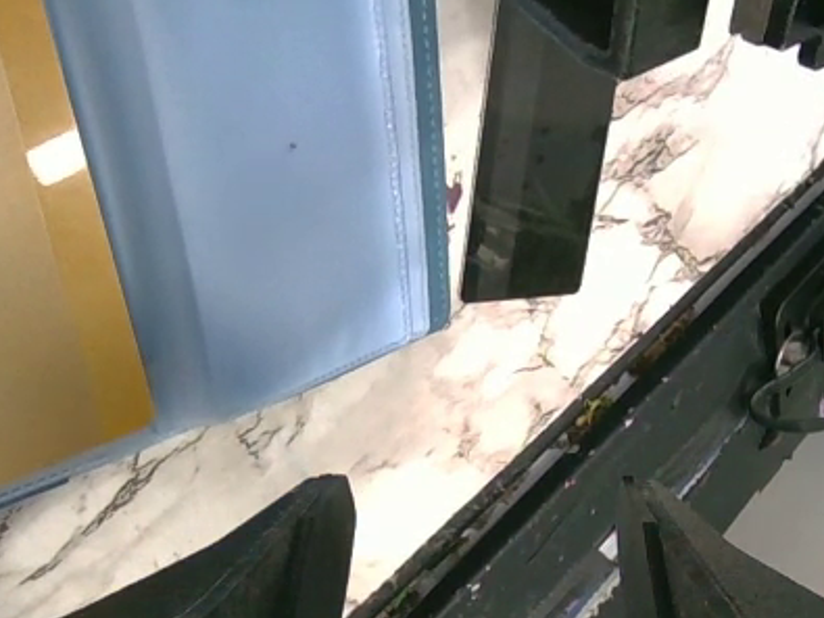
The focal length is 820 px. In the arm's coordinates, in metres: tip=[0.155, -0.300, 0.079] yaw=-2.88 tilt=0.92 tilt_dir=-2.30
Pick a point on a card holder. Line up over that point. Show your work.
Card holder: pixel (247, 40)
Where the gripper would land: (275, 395)
Gap right in the image ≈ -0.005 m
Gap up in the image ≈ 0.076 m
Image right, in the arm's axes = (cos(yaw), sin(yaw)) = (cos(-2.88), sin(-2.88)) = (-0.966, -0.259)
Image up, in the arm's axes = (-sin(yaw), cos(yaw)) = (0.259, -0.966)
Move = gap right * image right + gap up * image up = -0.005 * (-0.966, -0.259) + 0.076 * (0.259, -0.966) = (0.025, -0.072) m
Goal = tip + move = (0.155, -0.300) + (0.025, -0.072) = (0.180, -0.372) m
Length of the move = sqrt(0.025^2 + (-0.072)^2) = 0.076 m
Lined up before the move (within 0.02 m)? 0.076 >= 0.02, so no
